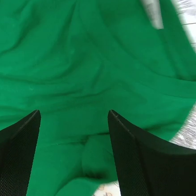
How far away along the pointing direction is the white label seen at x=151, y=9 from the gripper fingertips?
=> 0.095 meters along the approach axis.
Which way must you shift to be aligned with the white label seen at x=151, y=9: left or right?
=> Right, as far as I can tell.
